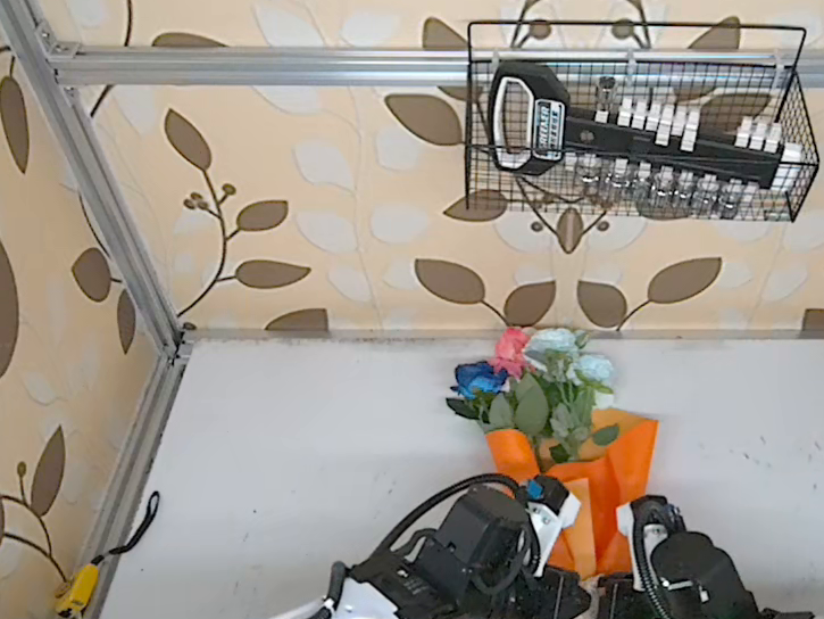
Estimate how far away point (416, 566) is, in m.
0.69
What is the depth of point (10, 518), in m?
0.90
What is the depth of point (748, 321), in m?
1.25
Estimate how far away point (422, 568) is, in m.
0.69
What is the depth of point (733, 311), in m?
1.23
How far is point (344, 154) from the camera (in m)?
1.03
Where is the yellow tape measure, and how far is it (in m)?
(81, 591), 0.991 m
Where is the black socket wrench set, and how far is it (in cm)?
(641, 142), 85.7 cm
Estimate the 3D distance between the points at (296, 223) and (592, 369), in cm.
44.2
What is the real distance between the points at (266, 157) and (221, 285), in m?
0.24
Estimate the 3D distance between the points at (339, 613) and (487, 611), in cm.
17.1
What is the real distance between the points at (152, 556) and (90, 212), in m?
0.45
